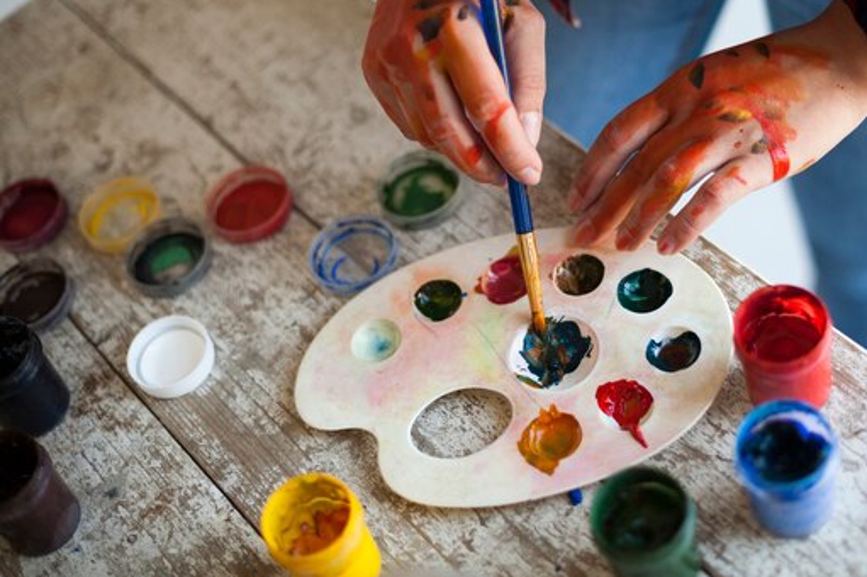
(1) gripper aperture needed for the red paint bottle at (784, 345)?
Solution: 0.044 metres
(2) The white plastic lid at (170, 357) width?
Solution: 0.045 metres
(3) From where this photo was taken, how far away is the red paint bottle at (784, 345)?
Solution: 0.783 metres
(4) how far away is the paint jar at (788, 467) from the paintbrush at (499, 56)
Solution: 0.231 metres
(5) Tell me if the blue paint jar lid at (353, 253) would slide into a 0.027 metres opening without touching the sides. Reply YES or NO.
Solution: NO
(6) Not the length, the width: how wide is the paint jar at (788, 467)?
Solution: 0.044 metres
(7) Now find how far the artist palette at (489, 355) is from the white plastic lid at (170, 357).
Solution: 0.172 metres
